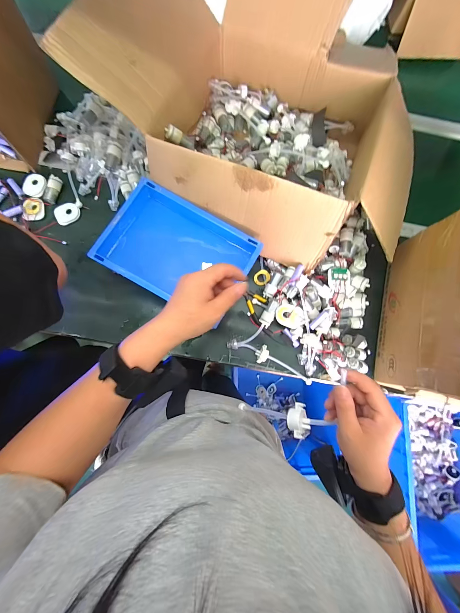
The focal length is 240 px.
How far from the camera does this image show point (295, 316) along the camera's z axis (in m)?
0.549

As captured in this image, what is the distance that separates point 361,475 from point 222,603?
0.195 m

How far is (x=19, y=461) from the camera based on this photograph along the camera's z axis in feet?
0.706

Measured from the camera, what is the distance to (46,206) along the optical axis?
60.2cm

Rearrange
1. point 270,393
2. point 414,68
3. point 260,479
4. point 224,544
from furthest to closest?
point 270,393 > point 414,68 > point 260,479 > point 224,544

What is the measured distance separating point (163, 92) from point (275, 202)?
1.050ft

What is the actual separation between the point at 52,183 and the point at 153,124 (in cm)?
31.3

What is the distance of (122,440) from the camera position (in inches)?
14.71

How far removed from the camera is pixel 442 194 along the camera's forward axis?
0.922 metres

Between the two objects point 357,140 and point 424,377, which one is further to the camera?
point 357,140

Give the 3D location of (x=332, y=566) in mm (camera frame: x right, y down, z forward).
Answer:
(71, 180, 166)

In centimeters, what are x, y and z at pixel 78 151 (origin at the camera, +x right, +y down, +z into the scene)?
(-37.0, -37.8, 58.6)

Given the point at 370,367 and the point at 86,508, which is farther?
the point at 370,367

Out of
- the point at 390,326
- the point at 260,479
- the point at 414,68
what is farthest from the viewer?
the point at 414,68

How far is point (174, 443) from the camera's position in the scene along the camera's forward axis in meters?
0.281

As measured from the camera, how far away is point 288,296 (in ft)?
1.846

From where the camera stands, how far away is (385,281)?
2.011 feet

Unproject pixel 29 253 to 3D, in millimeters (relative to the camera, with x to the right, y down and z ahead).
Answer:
(-205, -55, 245)

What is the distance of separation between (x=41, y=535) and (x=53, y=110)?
905 mm

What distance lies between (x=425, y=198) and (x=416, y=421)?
0.966 meters

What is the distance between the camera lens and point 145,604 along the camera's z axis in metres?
0.123

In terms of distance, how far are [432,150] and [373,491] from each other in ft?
4.016

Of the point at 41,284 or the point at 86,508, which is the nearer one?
the point at 86,508
